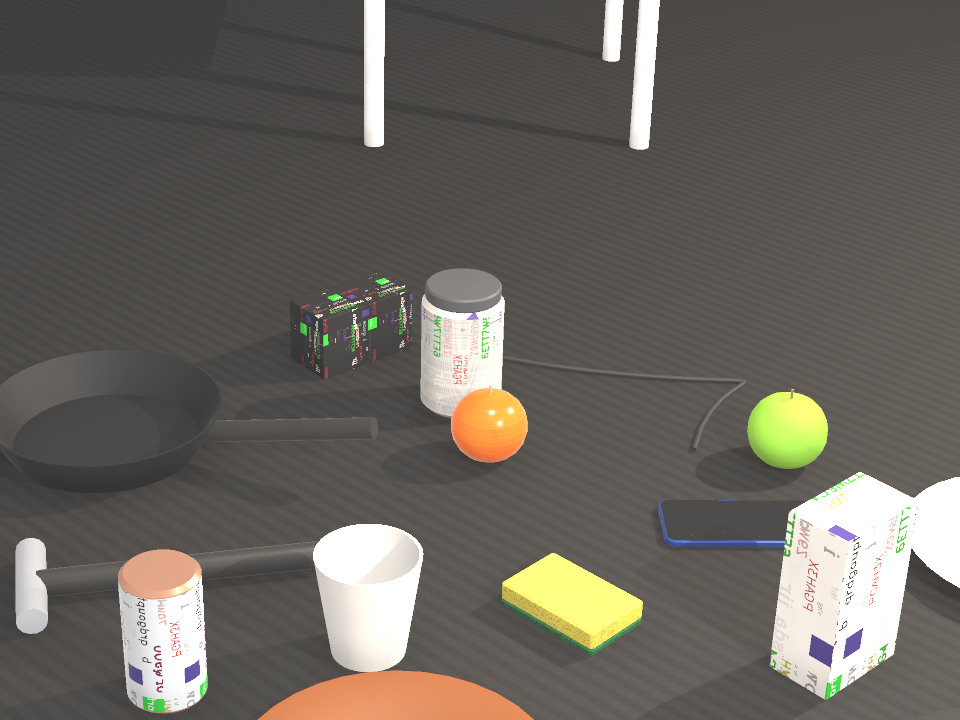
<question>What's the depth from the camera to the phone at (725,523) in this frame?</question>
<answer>1.75 meters</answer>
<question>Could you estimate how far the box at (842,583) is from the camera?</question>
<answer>1.47 meters</answer>
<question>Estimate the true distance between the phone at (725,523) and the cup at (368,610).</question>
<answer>0.41 meters</answer>
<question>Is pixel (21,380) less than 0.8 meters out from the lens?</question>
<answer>no</answer>
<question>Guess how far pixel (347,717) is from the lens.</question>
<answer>1.48 meters</answer>
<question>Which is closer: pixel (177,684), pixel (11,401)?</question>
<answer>pixel (177,684)</answer>
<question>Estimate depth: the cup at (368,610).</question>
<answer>1.50 meters</answer>
